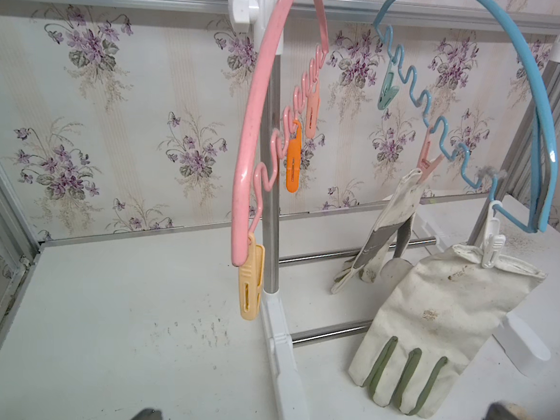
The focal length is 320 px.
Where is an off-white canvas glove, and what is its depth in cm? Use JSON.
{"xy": [445, 308], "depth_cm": 41.2}
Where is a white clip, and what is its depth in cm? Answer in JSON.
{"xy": [493, 240], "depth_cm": 34.7}
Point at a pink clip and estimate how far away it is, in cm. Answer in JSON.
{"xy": [429, 166], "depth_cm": 43.9}
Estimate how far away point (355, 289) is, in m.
0.588
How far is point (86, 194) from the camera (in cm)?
58.3
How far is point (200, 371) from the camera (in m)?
0.447
